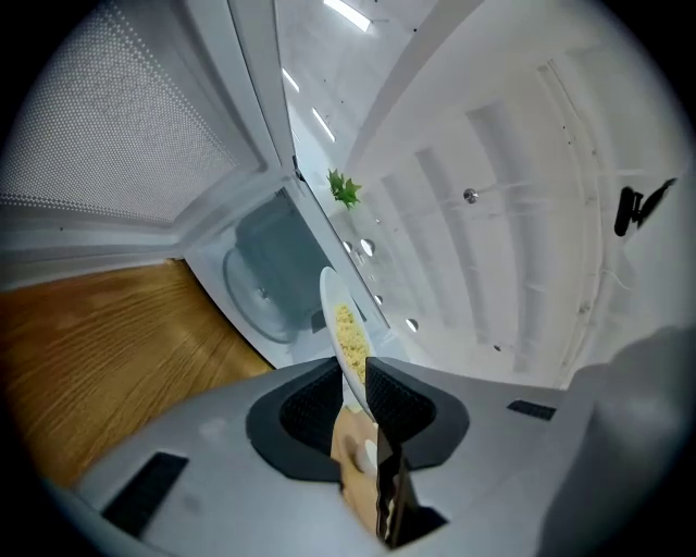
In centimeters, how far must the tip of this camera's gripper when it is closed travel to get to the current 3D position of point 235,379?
22.6

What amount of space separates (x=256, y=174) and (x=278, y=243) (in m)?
0.31

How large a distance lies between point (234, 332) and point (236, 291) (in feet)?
0.25

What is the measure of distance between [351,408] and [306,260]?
1.707ft

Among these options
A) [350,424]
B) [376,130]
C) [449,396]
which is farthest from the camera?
[376,130]

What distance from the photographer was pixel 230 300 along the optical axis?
235 millimetres

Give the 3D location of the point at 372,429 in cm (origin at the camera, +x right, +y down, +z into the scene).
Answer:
(8.5, 60.5, 51.9)

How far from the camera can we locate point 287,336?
0.34m

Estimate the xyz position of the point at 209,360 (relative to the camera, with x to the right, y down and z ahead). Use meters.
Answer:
(-0.198, 0.115, 0.173)

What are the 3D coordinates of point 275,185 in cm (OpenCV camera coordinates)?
(-11.2, -13.8, 21.3)

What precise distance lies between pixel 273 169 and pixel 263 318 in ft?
0.86

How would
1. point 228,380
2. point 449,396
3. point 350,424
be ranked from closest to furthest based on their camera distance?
point 449,396 < point 228,380 < point 350,424

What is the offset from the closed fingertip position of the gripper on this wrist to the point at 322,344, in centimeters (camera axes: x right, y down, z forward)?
(-6.6, 8.1, 20.7)

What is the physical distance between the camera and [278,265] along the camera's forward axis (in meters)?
0.47

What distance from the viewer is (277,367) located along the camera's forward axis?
0.28 meters

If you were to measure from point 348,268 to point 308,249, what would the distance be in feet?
0.85

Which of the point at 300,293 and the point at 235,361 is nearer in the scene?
the point at 235,361

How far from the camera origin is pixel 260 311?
30.4 cm

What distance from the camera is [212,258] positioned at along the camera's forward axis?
0.773ft

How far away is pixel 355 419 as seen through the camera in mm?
463

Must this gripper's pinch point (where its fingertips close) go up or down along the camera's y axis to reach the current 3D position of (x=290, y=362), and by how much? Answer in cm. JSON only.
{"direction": "down", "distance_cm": 11.3}

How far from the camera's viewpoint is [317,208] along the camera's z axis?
0.24 m

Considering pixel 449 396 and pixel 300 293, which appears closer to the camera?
pixel 449 396

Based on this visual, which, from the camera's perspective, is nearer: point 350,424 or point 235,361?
point 235,361

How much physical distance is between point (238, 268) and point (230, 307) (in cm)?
11.0

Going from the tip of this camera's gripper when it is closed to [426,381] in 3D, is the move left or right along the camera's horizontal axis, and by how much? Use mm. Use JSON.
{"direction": "right", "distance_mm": 29}

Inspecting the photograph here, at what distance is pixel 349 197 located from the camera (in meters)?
0.33
